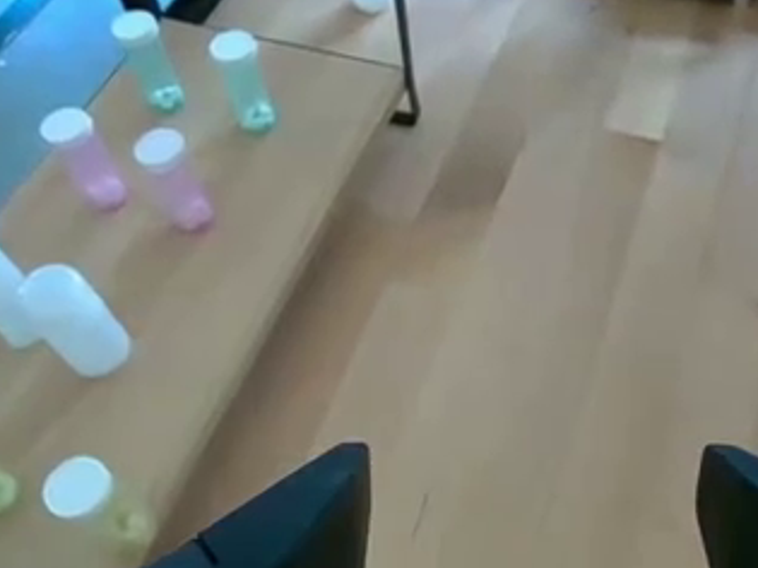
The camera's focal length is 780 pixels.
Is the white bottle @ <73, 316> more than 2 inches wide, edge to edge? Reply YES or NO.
NO.
